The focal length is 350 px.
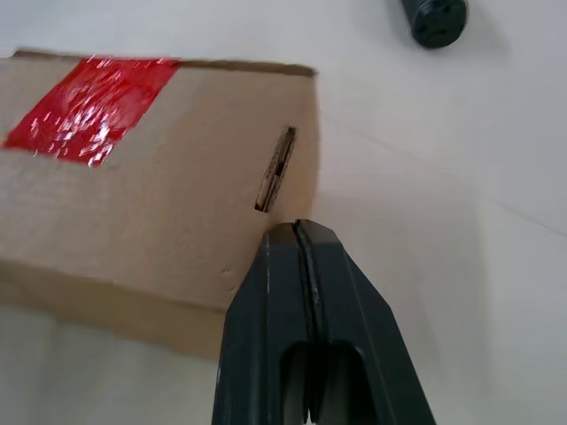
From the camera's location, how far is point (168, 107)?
0.119 metres

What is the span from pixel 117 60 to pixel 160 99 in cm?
3.3

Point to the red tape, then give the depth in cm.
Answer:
(92, 105), 12.2 cm

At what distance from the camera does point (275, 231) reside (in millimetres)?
85

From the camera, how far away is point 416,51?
0.763ft

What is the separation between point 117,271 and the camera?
88 millimetres

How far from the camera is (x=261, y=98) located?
0.117 m

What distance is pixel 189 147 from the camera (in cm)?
10.8

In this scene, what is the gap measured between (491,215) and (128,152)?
0.541 ft

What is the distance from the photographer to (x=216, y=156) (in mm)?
105

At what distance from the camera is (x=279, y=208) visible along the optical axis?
0.099 m

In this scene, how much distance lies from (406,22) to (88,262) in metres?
0.257

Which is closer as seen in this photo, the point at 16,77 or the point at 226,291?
the point at 226,291

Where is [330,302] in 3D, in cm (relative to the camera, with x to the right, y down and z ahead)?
(0.9, 1.6, 6.1)

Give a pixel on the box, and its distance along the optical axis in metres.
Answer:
[159,196], 0.099 metres

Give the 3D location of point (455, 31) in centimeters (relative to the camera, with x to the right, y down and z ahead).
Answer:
(11.0, -11.3, 21.5)

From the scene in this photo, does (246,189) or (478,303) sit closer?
(246,189)
